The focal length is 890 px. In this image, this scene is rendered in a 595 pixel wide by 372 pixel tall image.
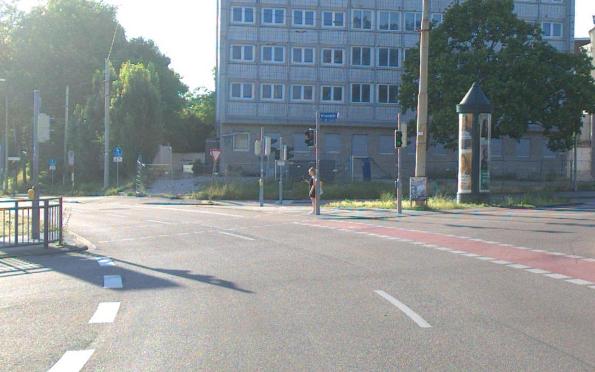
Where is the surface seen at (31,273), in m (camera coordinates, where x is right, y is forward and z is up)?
(-4.14, 14.14, -1.29)

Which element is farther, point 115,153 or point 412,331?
point 115,153

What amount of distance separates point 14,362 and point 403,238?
13.1 metres

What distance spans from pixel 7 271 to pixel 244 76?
176 ft

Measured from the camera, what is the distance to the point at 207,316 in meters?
9.81

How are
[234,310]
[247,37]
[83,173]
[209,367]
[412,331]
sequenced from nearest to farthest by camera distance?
[209,367] → [412,331] → [234,310] → [247,37] → [83,173]

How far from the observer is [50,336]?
8.75 meters

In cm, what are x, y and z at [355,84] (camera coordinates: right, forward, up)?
(457, 6977, 765)

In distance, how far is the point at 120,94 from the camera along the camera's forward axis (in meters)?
69.4

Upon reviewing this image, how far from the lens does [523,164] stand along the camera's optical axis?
69925 mm

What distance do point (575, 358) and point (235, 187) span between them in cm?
4704

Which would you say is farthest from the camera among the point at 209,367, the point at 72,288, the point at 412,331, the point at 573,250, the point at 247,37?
the point at 247,37

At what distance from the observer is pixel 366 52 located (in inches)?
2722

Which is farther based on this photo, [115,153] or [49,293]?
[115,153]

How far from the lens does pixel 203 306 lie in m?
10.6

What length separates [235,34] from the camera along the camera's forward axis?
66980mm

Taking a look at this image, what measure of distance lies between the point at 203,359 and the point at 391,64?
2456 inches

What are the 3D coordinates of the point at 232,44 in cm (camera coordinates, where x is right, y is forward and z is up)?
(-492, 6718, 1020)

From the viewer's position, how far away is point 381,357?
7.45m

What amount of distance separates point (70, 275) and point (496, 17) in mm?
44049

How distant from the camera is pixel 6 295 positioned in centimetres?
1168

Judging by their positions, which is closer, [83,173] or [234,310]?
[234,310]

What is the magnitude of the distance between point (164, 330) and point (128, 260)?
7264mm
